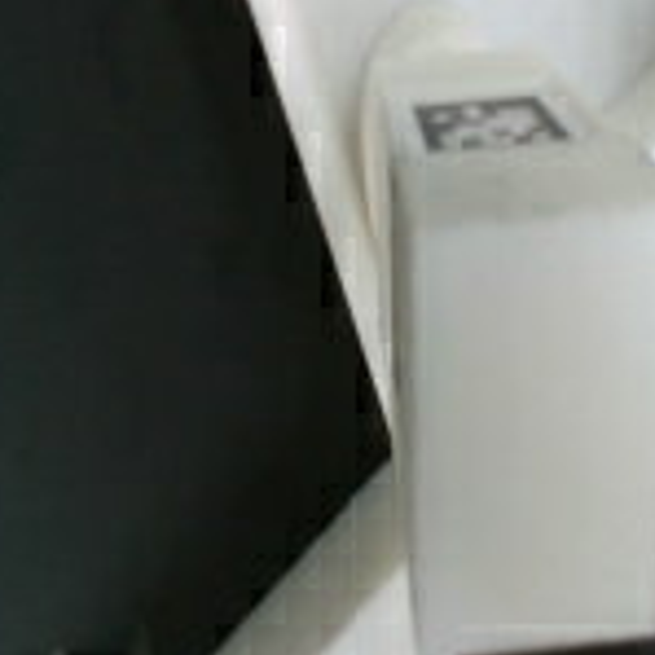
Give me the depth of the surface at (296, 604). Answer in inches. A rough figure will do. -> around 7 inches
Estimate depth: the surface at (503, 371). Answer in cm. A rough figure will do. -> around 7 centimetres
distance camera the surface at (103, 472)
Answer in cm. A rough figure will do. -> around 19 centimetres
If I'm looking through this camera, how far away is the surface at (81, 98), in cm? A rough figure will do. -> around 16 centimetres
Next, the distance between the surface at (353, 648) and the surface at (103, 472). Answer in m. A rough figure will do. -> around 0.07 metres
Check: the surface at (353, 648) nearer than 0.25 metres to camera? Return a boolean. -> true
